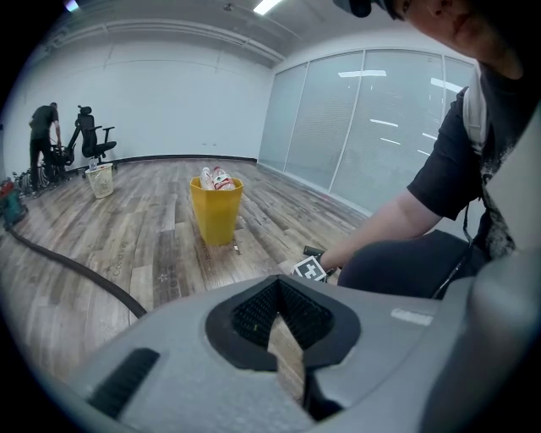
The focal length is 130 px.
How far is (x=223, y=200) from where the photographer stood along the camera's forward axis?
18.41 inches

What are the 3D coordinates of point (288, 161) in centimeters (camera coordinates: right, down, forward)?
(28.9, -108.9, 255.3)

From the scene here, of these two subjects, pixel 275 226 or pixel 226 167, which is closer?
pixel 275 226

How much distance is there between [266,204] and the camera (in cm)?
112.7

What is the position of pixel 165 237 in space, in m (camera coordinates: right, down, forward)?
(-0.556, 0.117, 0.531)

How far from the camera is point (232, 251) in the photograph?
22.82 inches

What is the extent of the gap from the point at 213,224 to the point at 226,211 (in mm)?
87

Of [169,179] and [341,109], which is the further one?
[341,109]

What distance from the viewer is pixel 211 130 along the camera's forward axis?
2495 mm

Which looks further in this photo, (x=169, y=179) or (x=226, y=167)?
(x=226, y=167)

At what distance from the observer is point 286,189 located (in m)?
1.686

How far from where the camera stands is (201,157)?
2.687 meters

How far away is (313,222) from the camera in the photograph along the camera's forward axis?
100.6cm

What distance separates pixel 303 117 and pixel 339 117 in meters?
0.740

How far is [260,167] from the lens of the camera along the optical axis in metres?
2.794

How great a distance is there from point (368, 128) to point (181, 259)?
227.9 cm

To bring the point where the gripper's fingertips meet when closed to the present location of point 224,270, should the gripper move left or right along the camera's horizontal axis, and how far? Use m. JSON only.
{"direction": "left", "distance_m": 0.213}

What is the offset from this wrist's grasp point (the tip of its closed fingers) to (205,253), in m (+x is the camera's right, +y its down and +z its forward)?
(-0.320, 0.124, 0.419)

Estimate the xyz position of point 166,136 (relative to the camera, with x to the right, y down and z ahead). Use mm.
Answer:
(-2311, -1657, 1994)

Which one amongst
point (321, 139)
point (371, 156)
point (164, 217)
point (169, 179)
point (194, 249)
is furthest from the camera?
point (321, 139)

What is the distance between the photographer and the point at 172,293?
330 millimetres

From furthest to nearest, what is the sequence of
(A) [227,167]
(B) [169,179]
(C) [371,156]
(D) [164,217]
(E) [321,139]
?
(A) [227,167]
(E) [321,139]
(C) [371,156]
(B) [169,179]
(D) [164,217]

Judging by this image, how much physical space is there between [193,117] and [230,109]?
87.8cm

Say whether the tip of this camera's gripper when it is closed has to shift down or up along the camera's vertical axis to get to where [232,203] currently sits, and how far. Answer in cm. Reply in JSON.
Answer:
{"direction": "up", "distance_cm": 9.7}

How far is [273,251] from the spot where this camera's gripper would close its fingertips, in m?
0.546

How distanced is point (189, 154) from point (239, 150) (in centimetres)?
124.7

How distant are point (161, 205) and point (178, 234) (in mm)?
399
